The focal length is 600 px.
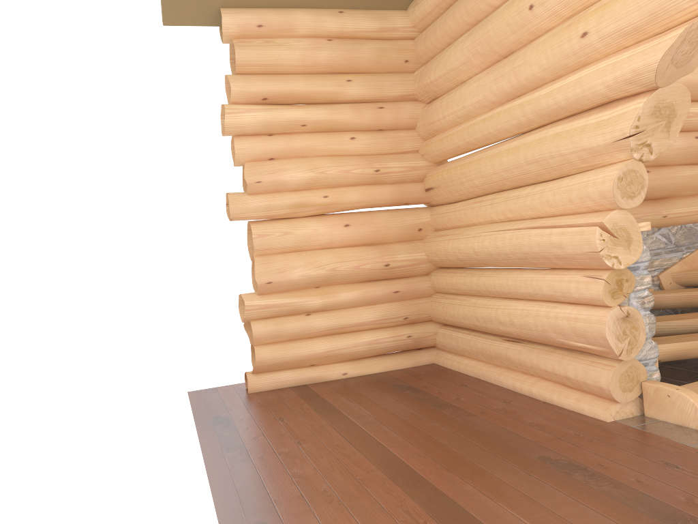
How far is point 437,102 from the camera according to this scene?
696cm

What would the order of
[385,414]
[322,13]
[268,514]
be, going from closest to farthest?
[268,514], [385,414], [322,13]

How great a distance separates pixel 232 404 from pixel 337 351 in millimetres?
1392

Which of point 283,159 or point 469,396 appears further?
point 283,159

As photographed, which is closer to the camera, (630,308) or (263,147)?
(630,308)

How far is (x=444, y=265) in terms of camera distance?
7.20 metres

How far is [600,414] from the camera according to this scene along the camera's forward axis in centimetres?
475

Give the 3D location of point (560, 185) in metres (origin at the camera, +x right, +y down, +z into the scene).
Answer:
(1.80, -0.65, 5.15)

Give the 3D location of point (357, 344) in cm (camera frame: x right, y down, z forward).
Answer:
(10, 99, 725)

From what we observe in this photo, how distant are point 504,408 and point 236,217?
356 centimetres

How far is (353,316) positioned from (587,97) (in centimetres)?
372

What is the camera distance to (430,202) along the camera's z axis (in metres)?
7.71

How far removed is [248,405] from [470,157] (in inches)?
140

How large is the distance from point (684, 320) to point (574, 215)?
165 centimetres

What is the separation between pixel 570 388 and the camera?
205 inches

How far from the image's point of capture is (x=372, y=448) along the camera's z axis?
4614 millimetres

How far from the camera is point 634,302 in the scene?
4.82 meters

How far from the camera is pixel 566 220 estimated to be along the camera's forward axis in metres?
5.04

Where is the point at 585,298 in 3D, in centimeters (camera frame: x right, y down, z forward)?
(189, 29, 482)

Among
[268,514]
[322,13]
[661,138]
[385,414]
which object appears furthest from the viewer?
[322,13]

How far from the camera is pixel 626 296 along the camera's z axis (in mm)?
4686

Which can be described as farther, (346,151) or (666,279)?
(346,151)

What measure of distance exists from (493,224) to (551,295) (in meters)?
1.20
